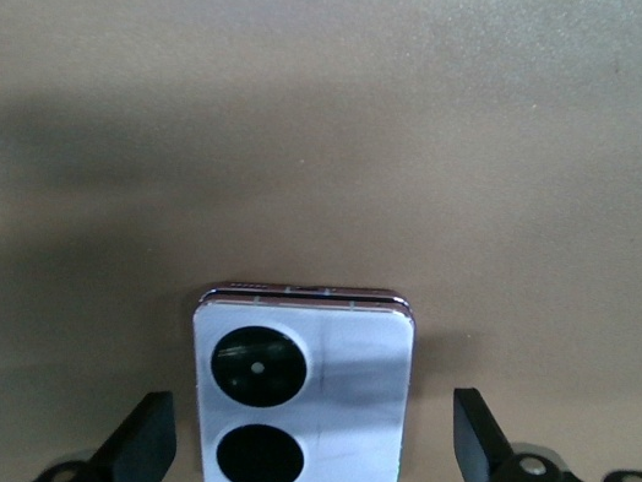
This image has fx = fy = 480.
Input: Give me the range from the camera to the point at (482, 167).
Output: It's 14.6 cm away.
Input: Find the distance between the point at (534, 259) and the phone seen at (308, 413).
Output: Around 9.2 cm, point to point.
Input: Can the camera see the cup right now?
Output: no
